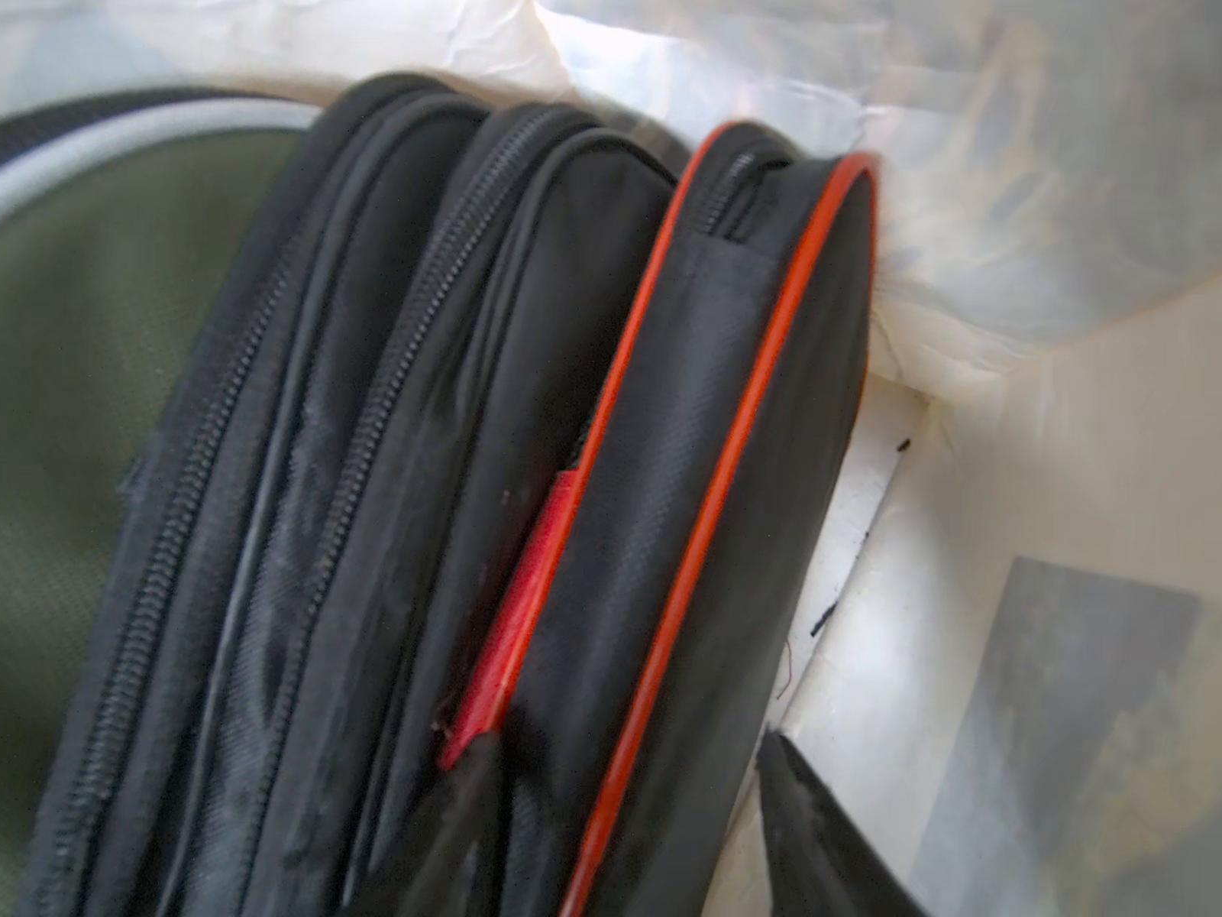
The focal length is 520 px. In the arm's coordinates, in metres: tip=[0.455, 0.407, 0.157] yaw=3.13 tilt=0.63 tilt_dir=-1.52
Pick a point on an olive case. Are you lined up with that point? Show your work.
Olive case: pixel (30, 396)
Going straight down, the gripper lands at: (630, 754)
Error right in the image ≈ -0.102 m
Error up in the image ≈ 0.057 m
Image right, in the arm's axes = (cos(yaw), sin(yaw)) = (cos(3.13), sin(3.13)) = (-1.000, 0.012)
Image up, in the arm's axes = (-sin(yaw), cos(yaw)) = (-0.012, -1.000)
Move = error right × image right + error up × image up = -0.102 × (-1.000, 0.012) + 0.057 × (-0.012, -1.000) = (0.101, -0.058) m
New position = tip + move = (0.455, 0.407) + (0.101, -0.058) = (0.556, 0.349) m
Length of the move = √(0.101² + (-0.058)²) = 0.116 m
Lined up (within 0.02 m)? 0.116 ≥ 0.02, so no
